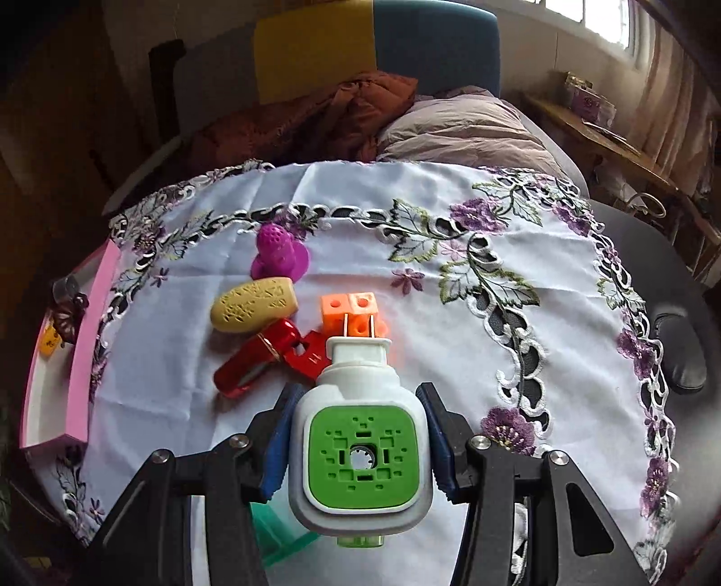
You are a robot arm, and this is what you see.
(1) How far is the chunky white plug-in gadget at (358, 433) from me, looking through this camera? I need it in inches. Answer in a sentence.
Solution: The chunky white plug-in gadget at (358, 433) has a depth from the camera of 3.3 in.
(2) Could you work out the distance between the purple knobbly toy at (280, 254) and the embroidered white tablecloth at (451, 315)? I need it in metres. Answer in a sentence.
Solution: The distance from the purple knobbly toy at (280, 254) to the embroidered white tablecloth at (451, 315) is 0.149 m.
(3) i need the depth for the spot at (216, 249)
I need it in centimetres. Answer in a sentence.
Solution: From where the picture was taken, the spot at (216, 249) is about 27.1 cm away.
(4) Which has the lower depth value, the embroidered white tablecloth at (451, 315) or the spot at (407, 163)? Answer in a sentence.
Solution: In this photo, of the embroidered white tablecloth at (451, 315) and the spot at (407, 163), the one closer to the camera is the embroidered white tablecloth at (451, 315).
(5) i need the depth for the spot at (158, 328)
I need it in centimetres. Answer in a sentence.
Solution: Along the camera's viewing axis, the spot at (158, 328) is 22.0 cm out.
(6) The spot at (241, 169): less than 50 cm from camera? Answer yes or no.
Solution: Yes.
